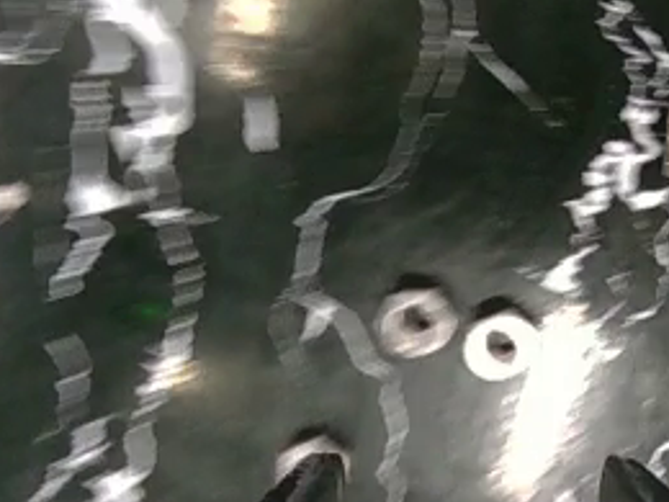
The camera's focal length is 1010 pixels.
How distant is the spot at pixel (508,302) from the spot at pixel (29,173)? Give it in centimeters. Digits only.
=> 10.2
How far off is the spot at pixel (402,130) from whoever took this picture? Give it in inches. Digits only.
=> 7.9
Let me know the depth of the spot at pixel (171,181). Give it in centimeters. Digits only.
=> 21.4
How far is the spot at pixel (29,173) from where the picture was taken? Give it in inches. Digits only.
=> 8.7
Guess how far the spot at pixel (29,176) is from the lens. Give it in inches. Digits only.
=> 8.7
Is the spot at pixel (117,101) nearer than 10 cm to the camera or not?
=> No
